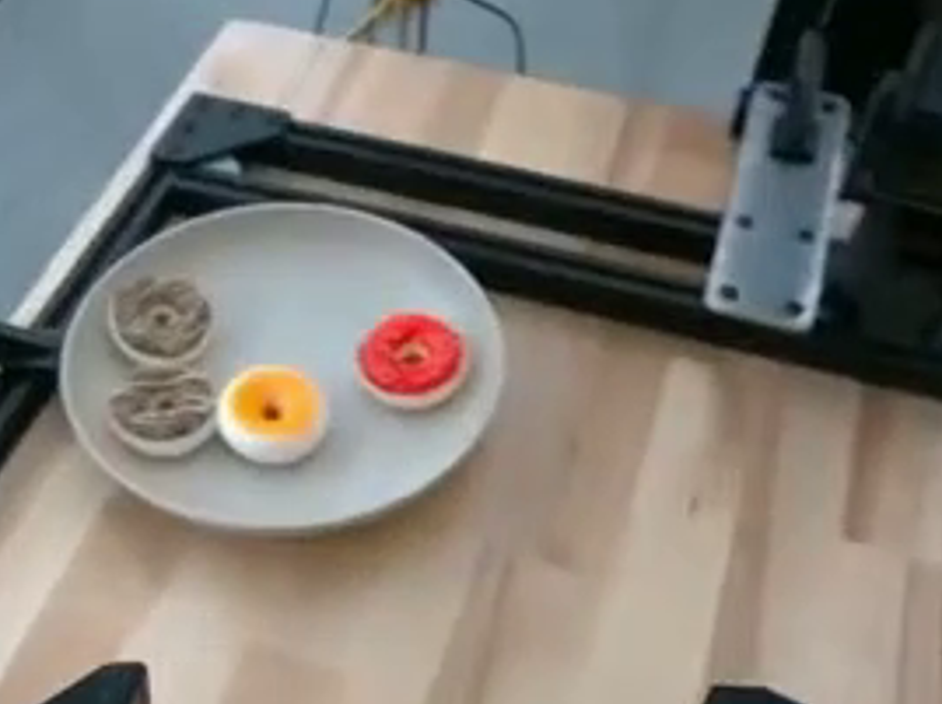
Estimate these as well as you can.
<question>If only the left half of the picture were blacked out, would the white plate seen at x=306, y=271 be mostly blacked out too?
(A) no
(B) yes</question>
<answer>B</answer>
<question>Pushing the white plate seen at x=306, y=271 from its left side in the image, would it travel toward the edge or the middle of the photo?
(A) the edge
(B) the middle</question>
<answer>B</answer>
